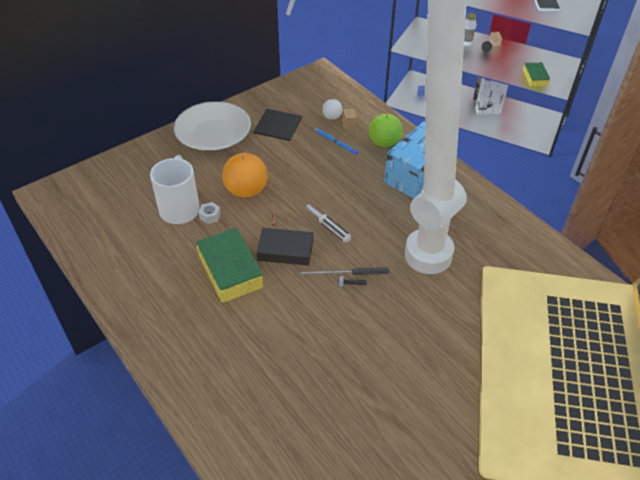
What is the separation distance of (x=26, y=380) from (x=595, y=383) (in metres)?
1.50

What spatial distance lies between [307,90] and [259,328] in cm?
60.5

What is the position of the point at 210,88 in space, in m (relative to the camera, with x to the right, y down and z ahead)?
(-0.261, -0.361, 1.620)

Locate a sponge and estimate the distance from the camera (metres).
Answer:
(229,264), 1.066 metres

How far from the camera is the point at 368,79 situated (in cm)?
279.4

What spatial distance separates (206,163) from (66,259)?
312 millimetres

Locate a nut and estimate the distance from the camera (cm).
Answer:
(208, 209), 118.6 cm

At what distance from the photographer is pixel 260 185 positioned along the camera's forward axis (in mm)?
1184

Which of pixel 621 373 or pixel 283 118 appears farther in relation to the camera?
pixel 283 118

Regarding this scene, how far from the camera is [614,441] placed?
0.90m

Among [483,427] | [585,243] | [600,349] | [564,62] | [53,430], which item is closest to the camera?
[483,427]

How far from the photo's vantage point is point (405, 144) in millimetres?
1204

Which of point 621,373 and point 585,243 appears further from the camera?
point 585,243

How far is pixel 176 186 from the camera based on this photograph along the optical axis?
110.9cm

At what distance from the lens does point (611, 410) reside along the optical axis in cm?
92.9

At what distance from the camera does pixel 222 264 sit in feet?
3.50

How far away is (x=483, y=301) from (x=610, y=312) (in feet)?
0.63

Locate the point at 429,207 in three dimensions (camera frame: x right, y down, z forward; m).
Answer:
(0.161, -0.048, 1.001)

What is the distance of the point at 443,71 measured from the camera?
853 mm
